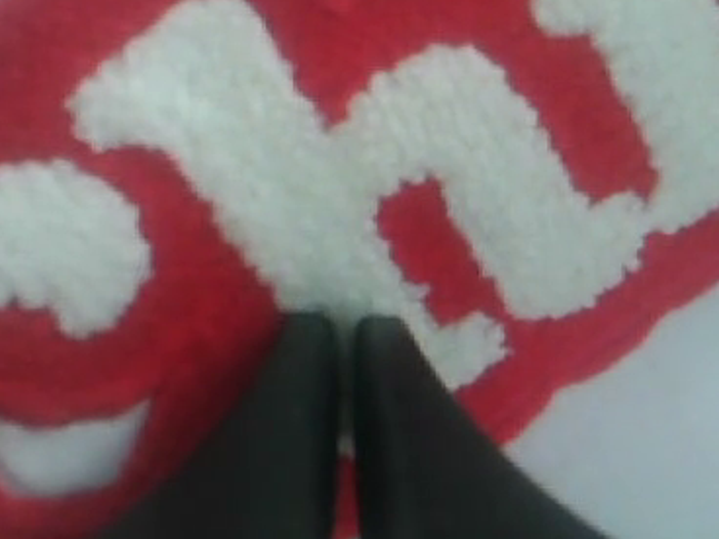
Question: Find the distance between the spot at (391, 51) and the camera. Give it in inches.
Answer: ~4.5 inches.

Question: Which is more close to camera, the spot at (55, 340) or the spot at (598, 327)?
Answer: The spot at (55, 340).

Question: Say whether the spot at (276, 299) is located less than 2 inches from the camera that shot this. (Y/N)
Answer: N.

